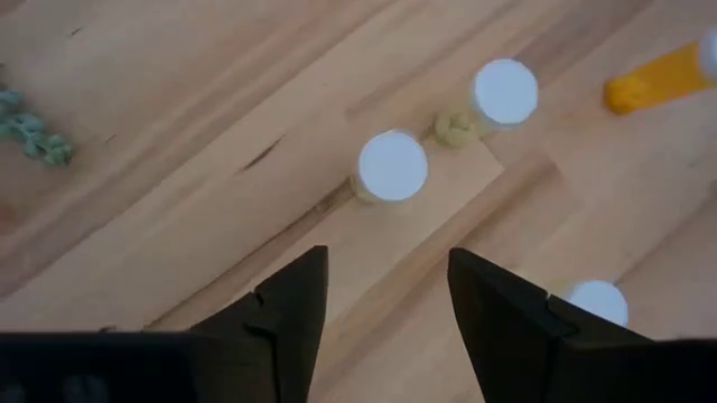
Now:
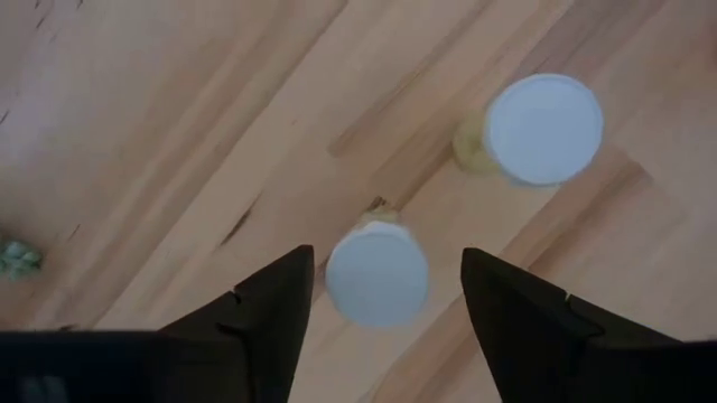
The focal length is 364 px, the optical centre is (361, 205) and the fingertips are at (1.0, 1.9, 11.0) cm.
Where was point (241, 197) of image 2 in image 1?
[267, 135]
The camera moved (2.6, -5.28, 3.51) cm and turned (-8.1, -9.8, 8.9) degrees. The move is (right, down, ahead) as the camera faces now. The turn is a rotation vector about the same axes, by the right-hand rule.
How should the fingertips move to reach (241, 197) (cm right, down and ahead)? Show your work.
Match in image 1: (267, 135)
Lens distortion: small
Corrected for the turn = (267, 135) rotated by (8.1, 9.8, -8.9) degrees = (315, 94)
Disparity in y = 94 - 197 = -103 px
Pixels from centre = 94 - 205 = -111 px
Depth = (focal length × move down - pixels from centre × move ahead) / disparity = (364 × (-5.28) - (-111) × 3.51) / (-103) = (-1921.92 - (-389.61)) / (-103) = -1532.31 / (-103) = 14.9 cm
Right of the camera = (x - centre x) × depth / focal length = (241 - 361) × 14.9 / 364 = -4.9 cm
Down from the camera = (y - centre y) × depth / focal length = (197 - 205) × 14.9 / 364 = -0.3 cm
Offset = (right, down, depth) - fingertips = (-4.9, -0.3, 14.9) - (1.0, 1.9, 11.0) = (-5.9, -2.2, 3.9) cm
If I closed now, would that point be between the fingertips? no
